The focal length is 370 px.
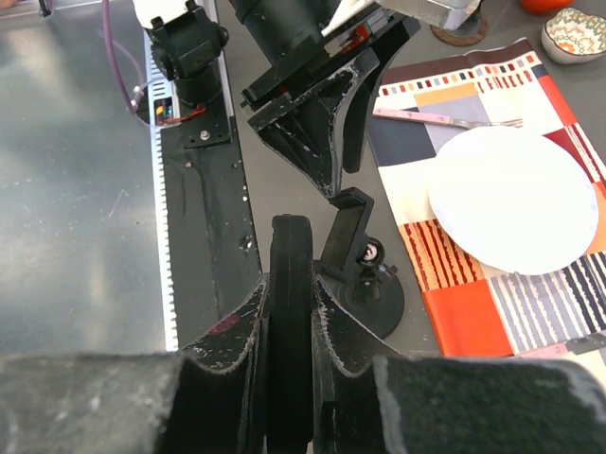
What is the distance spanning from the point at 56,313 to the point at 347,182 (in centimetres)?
41.6

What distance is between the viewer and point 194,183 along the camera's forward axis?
52.6 centimetres

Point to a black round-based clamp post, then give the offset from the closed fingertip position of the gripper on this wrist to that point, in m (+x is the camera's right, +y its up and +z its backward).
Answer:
[365,274], offset (0.056, -0.018, -0.164)

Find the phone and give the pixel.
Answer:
(289,359)

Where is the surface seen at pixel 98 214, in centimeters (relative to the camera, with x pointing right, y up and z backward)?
(-28.4, 2.2, -51.3)

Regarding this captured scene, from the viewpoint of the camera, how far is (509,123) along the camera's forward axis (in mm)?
544

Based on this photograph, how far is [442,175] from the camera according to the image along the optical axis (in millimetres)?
484

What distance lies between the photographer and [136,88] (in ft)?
1.921

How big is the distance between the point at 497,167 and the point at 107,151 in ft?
1.838

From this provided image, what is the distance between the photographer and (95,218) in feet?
1.677

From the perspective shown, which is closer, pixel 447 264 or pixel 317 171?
pixel 317 171

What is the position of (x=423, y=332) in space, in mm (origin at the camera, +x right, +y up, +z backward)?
(147, -124, -449)

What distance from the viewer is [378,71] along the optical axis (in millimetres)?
244

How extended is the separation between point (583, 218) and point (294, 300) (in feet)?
1.638

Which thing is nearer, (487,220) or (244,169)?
(487,220)

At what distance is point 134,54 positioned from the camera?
0.623m

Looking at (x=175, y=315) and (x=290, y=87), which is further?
(x=175, y=315)

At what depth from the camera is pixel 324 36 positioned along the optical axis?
191 mm

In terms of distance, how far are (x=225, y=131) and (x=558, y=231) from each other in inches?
18.42
